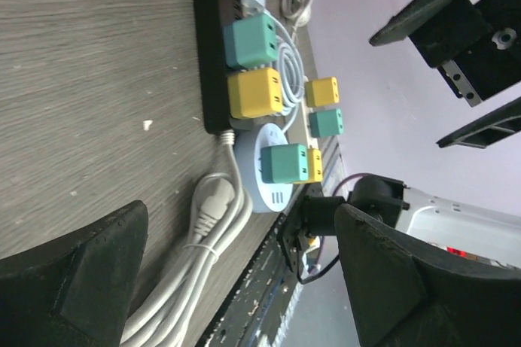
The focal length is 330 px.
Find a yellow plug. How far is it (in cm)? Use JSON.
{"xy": [253, 85], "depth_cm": 29.8}
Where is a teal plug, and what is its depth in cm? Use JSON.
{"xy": [284, 158], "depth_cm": 34.9}
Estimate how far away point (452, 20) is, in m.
0.26
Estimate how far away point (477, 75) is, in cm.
27.3
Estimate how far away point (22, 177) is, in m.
0.18
